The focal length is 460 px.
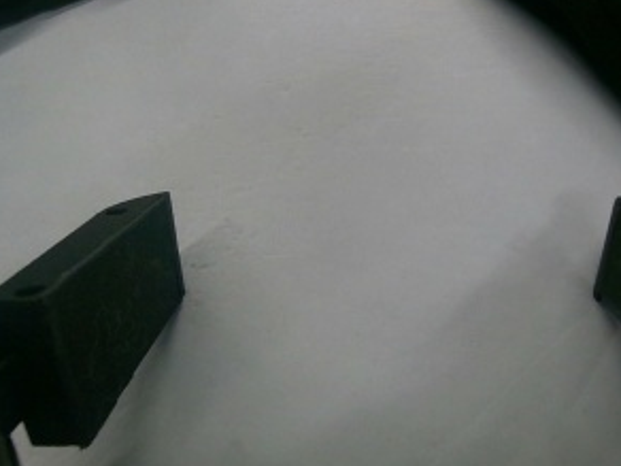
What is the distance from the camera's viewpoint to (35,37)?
13.5 centimetres

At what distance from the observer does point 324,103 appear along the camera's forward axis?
0.12 meters

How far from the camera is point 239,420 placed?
3.56 inches

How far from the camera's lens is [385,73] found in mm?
124

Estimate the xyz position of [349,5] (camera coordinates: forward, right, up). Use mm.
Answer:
(135, 12, 68)

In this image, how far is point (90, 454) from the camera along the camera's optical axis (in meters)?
0.09

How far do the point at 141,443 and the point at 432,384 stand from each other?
0.186ft

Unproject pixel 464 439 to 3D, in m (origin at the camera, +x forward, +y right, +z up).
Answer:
(0.086, 0.030, -0.040)

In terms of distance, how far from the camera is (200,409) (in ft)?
0.30

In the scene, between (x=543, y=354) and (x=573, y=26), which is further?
(x=573, y=26)

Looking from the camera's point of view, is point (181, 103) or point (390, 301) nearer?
point (390, 301)

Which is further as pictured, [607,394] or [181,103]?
[181,103]

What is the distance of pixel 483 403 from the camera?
3.49 inches

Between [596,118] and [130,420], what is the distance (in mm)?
131

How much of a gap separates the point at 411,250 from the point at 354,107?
4.2 centimetres

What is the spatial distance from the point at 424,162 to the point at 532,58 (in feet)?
0.16

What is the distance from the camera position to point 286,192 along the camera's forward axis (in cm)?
11.1

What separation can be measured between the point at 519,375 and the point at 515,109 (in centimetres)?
6.9

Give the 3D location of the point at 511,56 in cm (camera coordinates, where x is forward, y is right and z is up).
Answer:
(12.4, 5.7, 5.0)

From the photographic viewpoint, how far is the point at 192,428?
0.09 m

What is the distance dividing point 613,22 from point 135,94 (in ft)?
0.43
